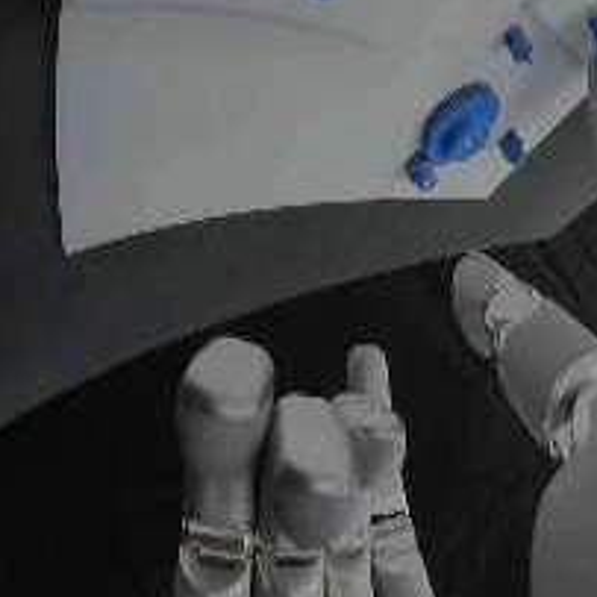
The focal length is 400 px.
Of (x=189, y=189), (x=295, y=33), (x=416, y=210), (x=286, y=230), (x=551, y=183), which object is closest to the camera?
(x=295, y=33)

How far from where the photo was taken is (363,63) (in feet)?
0.661

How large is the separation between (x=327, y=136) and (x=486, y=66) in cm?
11.0

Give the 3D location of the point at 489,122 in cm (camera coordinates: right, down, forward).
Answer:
(12.6, -10.8, 25.8)

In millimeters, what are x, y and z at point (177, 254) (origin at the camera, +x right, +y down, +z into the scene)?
(-78, -25, 264)

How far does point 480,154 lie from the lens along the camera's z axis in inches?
12.91

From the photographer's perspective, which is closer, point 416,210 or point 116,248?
point 116,248

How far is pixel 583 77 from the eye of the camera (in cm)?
27.6

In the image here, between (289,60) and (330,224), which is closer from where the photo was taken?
(289,60)

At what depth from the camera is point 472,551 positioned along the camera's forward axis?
25.43 inches

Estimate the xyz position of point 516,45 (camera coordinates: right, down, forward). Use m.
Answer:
(0.117, -0.133, 0.207)

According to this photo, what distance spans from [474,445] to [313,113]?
715 mm

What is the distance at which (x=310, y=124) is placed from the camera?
0.730ft

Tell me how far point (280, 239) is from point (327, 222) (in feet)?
0.135

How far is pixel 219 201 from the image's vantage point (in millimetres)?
237

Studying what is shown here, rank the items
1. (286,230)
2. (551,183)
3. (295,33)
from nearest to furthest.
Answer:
1. (295,33)
2. (286,230)
3. (551,183)

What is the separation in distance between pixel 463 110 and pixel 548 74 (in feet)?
0.300

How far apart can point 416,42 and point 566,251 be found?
5.031ft

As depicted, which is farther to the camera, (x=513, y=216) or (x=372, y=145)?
(x=513, y=216)

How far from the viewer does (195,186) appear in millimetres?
218

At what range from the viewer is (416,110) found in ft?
0.814

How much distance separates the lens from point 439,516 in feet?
2.144

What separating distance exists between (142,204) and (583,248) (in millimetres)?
1801
